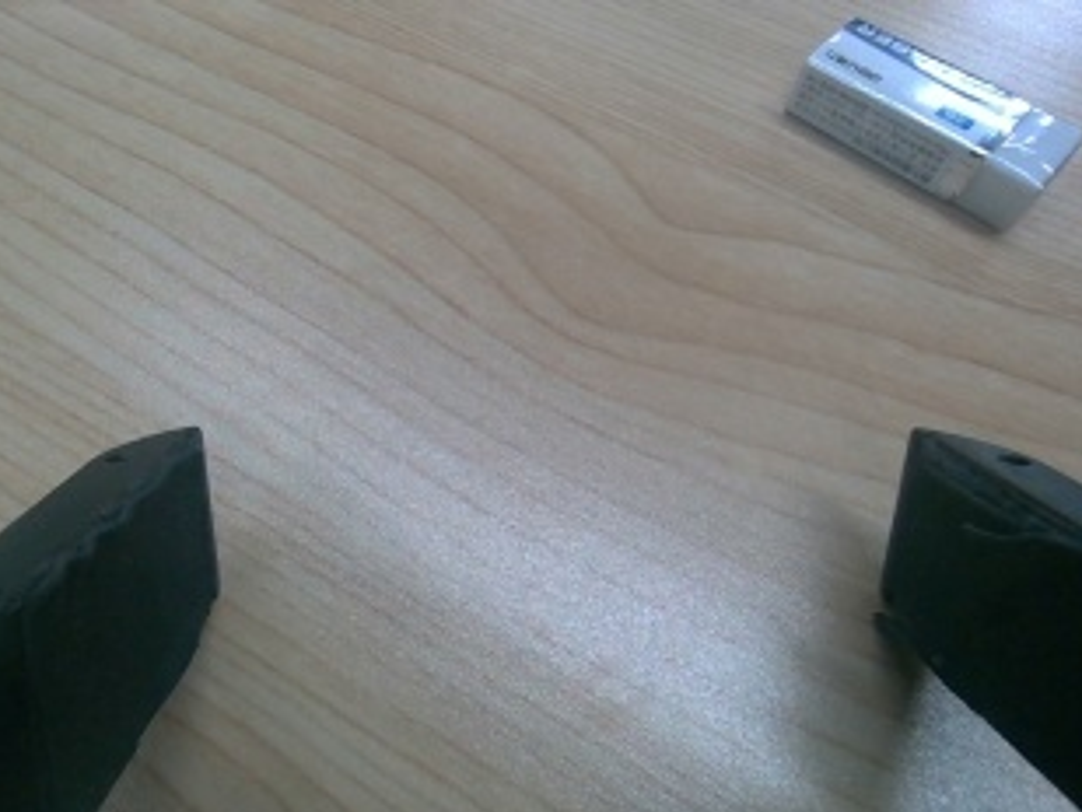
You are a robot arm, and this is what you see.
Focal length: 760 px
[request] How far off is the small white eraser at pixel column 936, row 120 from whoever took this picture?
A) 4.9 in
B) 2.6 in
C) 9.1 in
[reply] A
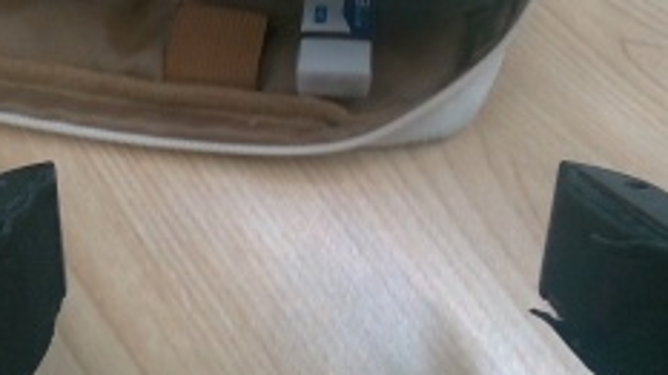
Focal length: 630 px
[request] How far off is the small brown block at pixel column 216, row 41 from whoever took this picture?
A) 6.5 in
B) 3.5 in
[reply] A
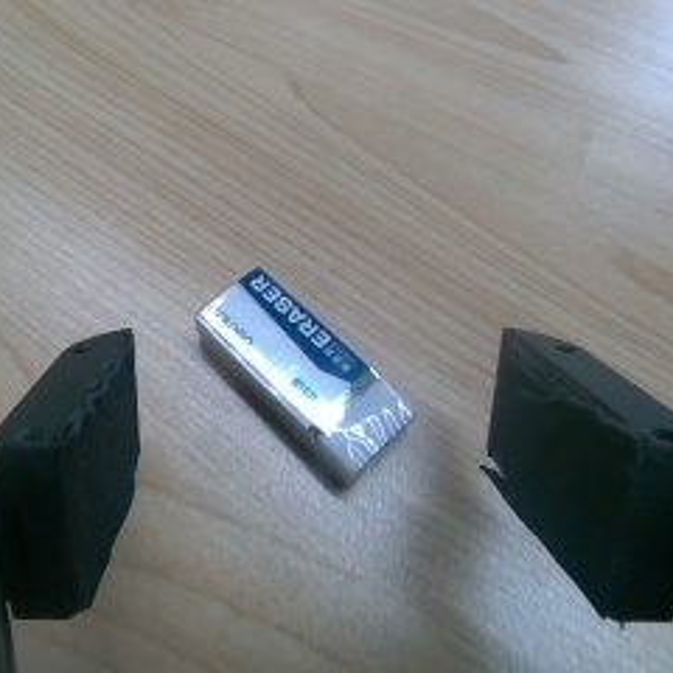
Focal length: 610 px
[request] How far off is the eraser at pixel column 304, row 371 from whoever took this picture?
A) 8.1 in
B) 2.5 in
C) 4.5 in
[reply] C
